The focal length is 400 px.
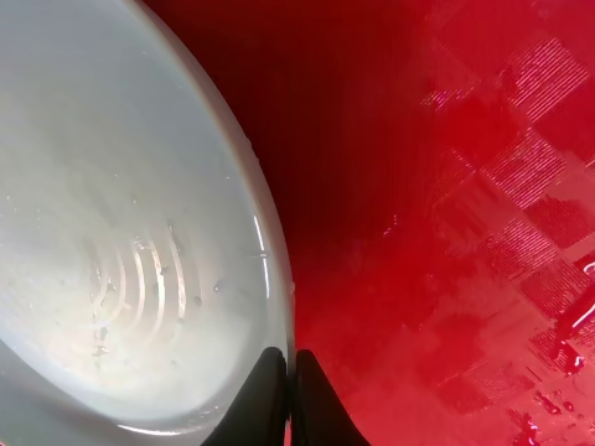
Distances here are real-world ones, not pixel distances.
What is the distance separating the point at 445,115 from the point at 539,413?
0.079m

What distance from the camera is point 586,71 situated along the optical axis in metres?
0.074

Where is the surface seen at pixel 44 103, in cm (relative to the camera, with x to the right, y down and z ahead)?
(-7.2, -3.4, 11.2)

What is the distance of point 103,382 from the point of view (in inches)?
5.95

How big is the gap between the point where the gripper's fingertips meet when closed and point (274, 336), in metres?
0.021

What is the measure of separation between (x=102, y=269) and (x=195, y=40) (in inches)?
3.07

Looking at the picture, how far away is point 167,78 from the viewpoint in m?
0.096

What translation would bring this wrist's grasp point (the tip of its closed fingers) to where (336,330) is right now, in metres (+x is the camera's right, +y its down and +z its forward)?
(0.014, -0.004, 0.019)

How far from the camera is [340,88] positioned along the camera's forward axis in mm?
89

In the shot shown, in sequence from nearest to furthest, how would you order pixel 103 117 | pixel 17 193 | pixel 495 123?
pixel 495 123 → pixel 103 117 → pixel 17 193

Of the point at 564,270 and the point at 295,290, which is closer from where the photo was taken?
the point at 564,270

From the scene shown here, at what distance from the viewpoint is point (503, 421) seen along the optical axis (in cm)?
10.7

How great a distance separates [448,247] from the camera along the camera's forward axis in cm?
9.5

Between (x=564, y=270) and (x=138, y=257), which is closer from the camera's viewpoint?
(x=564, y=270)

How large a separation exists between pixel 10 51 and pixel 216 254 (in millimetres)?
81

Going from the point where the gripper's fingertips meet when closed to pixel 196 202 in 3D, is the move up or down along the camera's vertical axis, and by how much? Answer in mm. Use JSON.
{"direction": "up", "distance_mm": 40}

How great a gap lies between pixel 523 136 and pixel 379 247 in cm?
3.9

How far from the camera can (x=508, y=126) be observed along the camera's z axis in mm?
81

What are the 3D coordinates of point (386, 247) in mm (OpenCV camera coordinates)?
(22, 6, 100)

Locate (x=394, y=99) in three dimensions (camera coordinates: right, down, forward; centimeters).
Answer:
(2.1, -2.6, 8.6)

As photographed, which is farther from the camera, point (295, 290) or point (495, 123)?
point (295, 290)

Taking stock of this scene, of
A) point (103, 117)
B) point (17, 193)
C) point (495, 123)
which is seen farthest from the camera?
point (17, 193)

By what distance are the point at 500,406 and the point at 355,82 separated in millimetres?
90

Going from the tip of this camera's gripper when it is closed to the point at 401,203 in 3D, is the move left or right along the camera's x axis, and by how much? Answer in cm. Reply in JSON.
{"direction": "right", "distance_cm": 2.7}

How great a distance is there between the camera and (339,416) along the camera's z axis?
0.062m

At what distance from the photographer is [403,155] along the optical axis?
0.090 m

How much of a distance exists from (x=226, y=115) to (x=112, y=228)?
2.07 inches
